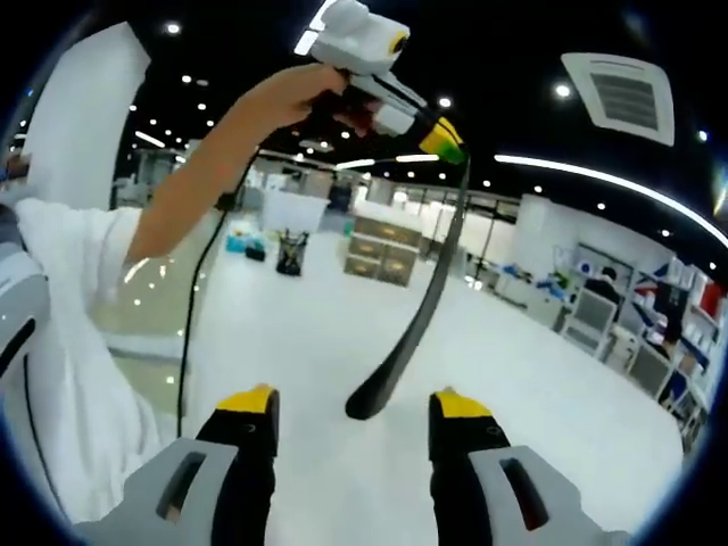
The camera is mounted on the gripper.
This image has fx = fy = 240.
* **closer to camera (the spot at pixel (284, 321) vs the spot at pixel (553, 205)):** The spot at pixel (284, 321)
* **farther from lens, the spot at pixel (537, 196) or the spot at pixel (418, 140):** The spot at pixel (537, 196)
* **sensor-to-spot at pixel (521, 222) distance:** 425.6 cm
* **point-to-point distance the spot at pixel (537, 196)–the spot at pixel (553, 205):** 42.3 cm
